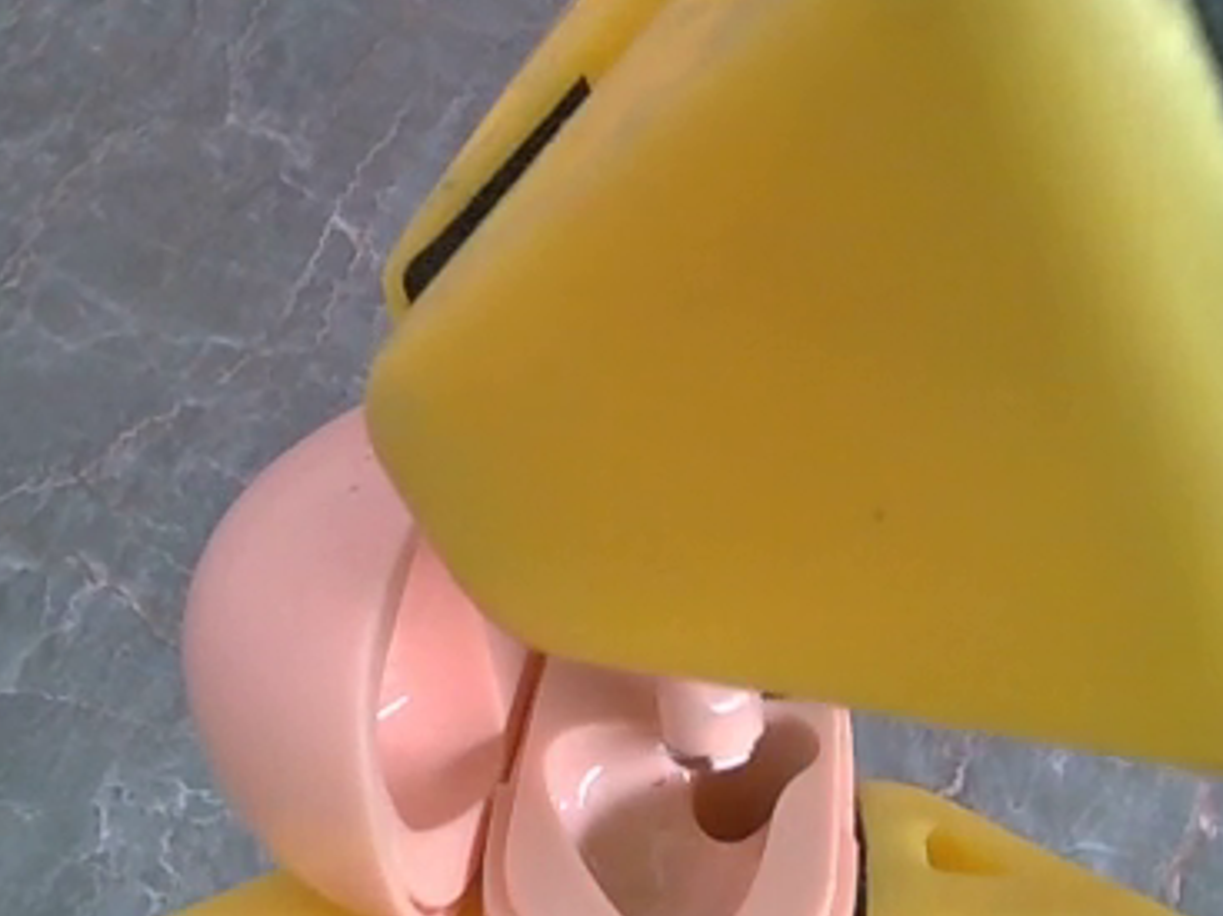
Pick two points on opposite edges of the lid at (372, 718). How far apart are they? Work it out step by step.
Real size ~ 2.3 cm
Endpoints: (231, 515), (475, 865)
Size in the image = sqrt((475 - 231)**2 + (865 - 515)**2) = 427 px
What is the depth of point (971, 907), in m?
0.071
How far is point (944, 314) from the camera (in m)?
0.040
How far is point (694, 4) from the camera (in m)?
0.050
